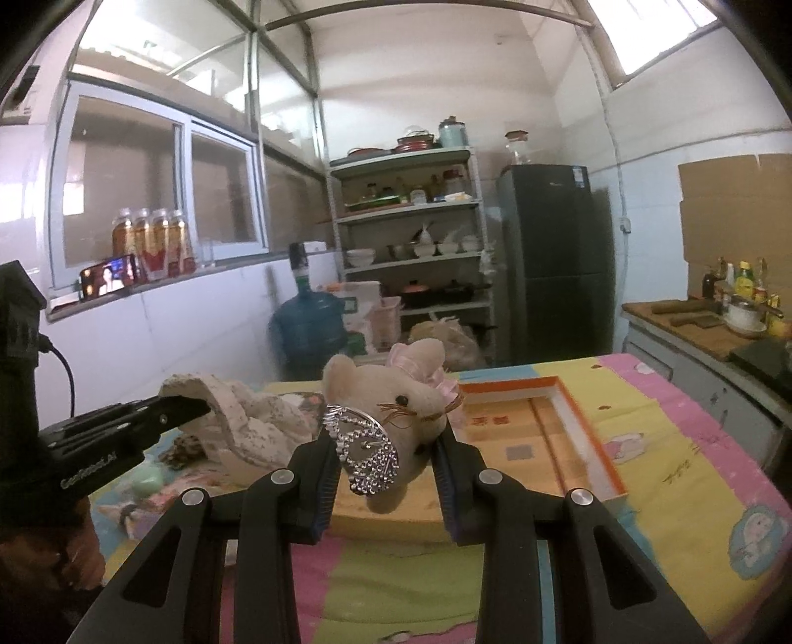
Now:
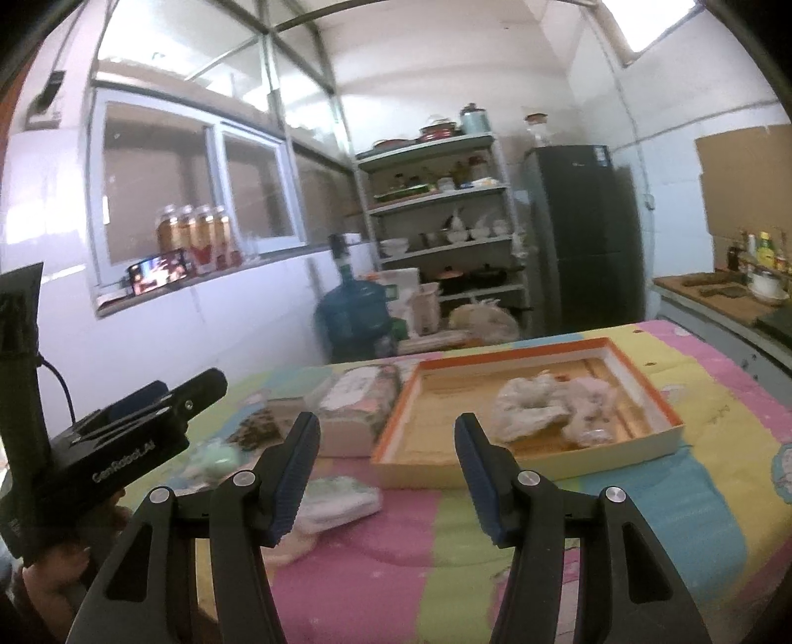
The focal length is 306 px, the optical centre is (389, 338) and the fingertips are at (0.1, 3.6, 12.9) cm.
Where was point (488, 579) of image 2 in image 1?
[377, 640]
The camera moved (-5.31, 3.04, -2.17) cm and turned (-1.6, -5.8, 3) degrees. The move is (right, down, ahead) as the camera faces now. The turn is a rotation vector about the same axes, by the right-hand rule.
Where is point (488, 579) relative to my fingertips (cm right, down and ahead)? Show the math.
In image 1: (377, 640)
Lens distortion: too large to triangulate
Estimated depth ≈ 15.2 cm
Right of the camera ≈ 6.8 cm
Down from the camera ≈ 16.4 cm
From the fingertips = (right, down, depth) - fingertips = (6.8, 16.4, 15.2) - (0.1, 3.6, 12.9) = (6.7, 12.8, 2.3) cm
Between the fingers? no
